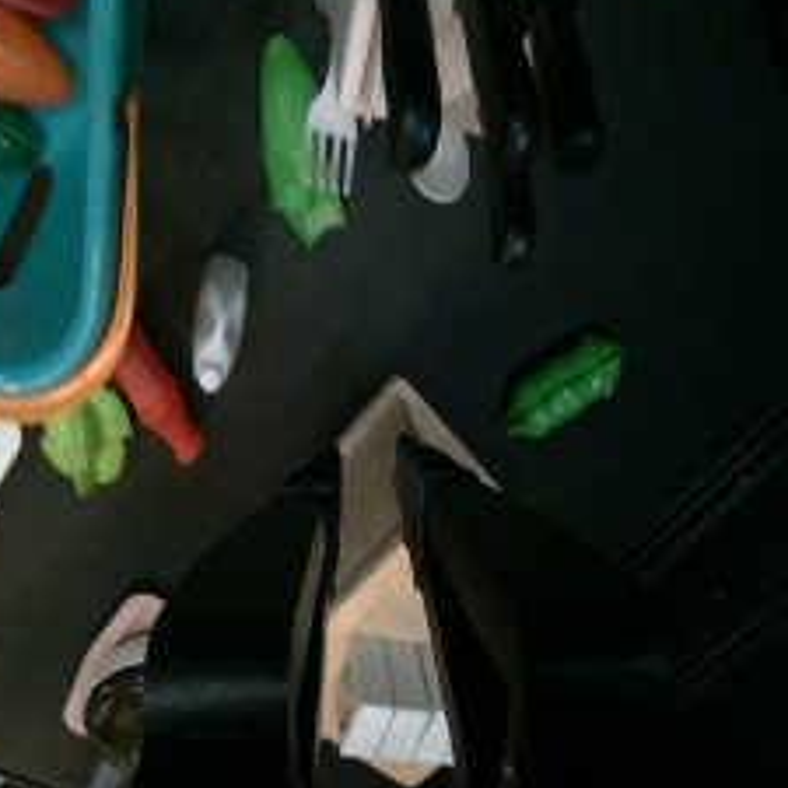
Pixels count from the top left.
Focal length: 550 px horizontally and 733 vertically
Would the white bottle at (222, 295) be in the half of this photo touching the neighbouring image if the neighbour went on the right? no
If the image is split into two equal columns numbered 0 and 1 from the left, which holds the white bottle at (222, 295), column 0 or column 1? column 0
